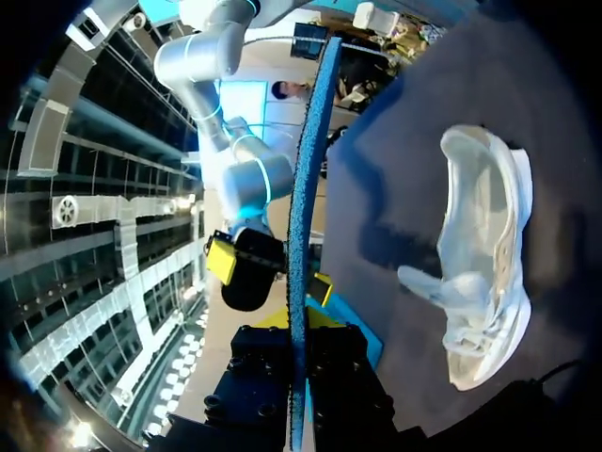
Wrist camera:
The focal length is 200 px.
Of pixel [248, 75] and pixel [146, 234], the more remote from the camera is pixel [146, 234].
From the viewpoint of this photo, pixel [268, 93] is 1.64 m away.
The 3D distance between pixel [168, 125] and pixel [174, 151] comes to 0.85 m.
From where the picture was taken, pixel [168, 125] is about 4.25 m away.
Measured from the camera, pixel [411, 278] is 0.13 m away.
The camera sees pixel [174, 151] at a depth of 4.54 m.
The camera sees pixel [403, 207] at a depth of 0.38 m.
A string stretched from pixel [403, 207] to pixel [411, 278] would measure 0.30 m.
